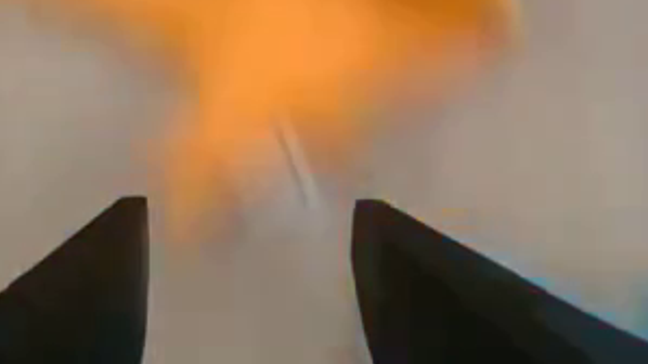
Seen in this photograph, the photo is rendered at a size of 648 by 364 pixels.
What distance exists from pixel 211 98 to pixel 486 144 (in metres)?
0.081

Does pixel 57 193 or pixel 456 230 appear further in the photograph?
pixel 456 230

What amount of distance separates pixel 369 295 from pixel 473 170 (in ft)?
0.373

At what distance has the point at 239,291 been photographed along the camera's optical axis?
18.7 centimetres

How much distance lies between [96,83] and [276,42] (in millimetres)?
50

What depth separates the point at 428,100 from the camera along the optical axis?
0.206 m

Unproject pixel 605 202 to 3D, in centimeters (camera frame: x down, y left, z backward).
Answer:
(0.5, -8.0, -22.1)

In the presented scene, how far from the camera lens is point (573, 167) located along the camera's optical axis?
0.717ft

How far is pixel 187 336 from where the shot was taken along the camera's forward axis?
0.182m

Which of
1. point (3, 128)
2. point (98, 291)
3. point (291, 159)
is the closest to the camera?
point (98, 291)

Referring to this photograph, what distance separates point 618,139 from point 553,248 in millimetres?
39

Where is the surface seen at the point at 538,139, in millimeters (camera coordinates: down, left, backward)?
(-13, -60, -216)

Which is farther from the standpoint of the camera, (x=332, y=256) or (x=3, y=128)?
(x=332, y=256)

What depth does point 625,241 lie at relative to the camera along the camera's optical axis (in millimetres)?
222

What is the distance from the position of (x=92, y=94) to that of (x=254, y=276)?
64 mm

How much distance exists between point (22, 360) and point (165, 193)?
4.98 inches

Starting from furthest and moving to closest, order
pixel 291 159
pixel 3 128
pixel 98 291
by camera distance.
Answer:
pixel 291 159, pixel 3 128, pixel 98 291

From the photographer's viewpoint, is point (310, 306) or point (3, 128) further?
point (310, 306)

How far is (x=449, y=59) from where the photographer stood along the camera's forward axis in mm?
208

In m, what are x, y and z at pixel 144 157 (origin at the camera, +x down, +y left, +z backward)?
(-0.006, 0.047, -0.180)

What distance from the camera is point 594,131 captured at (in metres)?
0.221

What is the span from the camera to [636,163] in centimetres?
22.5

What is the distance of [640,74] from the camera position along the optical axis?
22.7 centimetres
